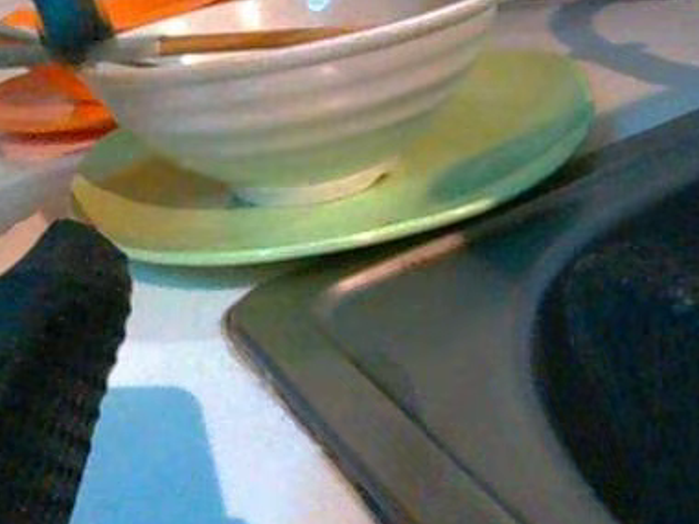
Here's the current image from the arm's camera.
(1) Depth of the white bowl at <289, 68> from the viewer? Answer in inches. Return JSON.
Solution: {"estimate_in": 8.0}
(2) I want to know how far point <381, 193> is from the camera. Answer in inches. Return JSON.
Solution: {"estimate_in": 10.3}
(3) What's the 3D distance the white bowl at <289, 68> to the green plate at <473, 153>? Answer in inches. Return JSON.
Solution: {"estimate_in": 4.0}
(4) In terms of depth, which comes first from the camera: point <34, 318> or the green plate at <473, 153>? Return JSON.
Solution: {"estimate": "point <34, 318>"}
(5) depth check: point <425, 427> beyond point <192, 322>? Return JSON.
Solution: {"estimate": false}
